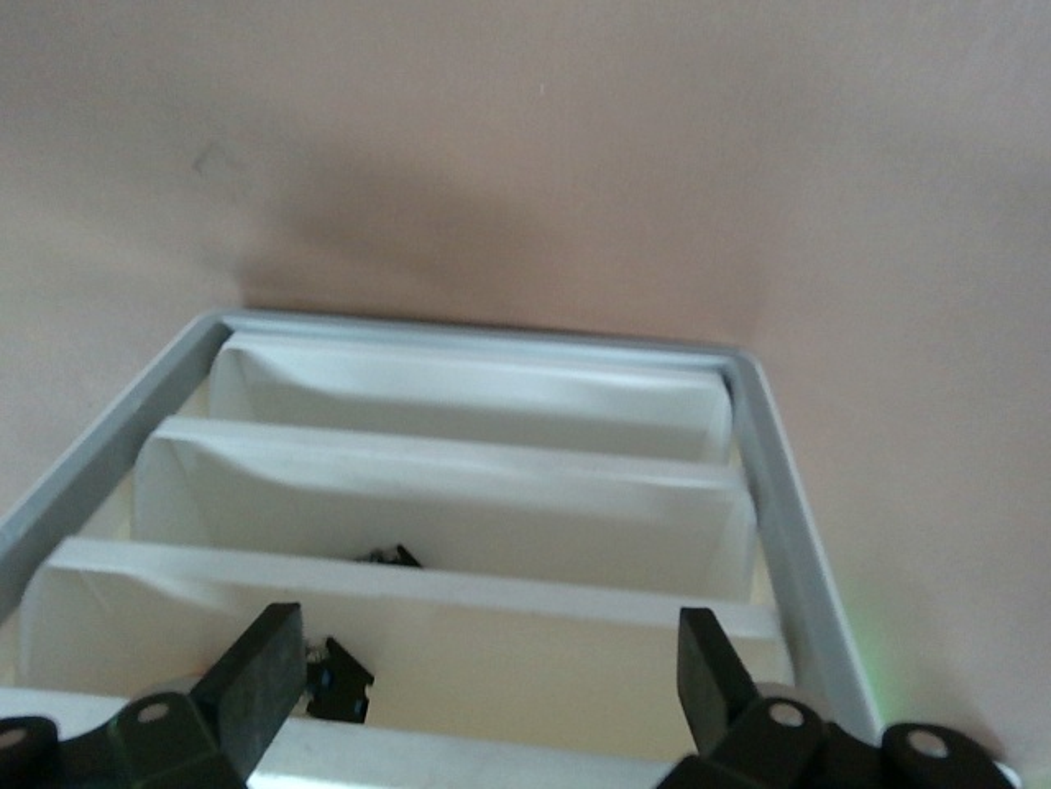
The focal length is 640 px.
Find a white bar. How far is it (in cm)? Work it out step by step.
Pixel: (381, 387)
Opposite edges: (212, 372), (730, 419)
Apparent size = sqrt((730 - 212)^2 + (419 - 372)^2) = 520 px
Actual size: about 25.3 cm
Distance from the camera = focal length * actual size / apparent size = 640 * 25.3 / 520 = 31.1 cm
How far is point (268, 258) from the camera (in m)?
0.317
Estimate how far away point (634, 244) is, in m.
0.292
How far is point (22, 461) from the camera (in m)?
0.442
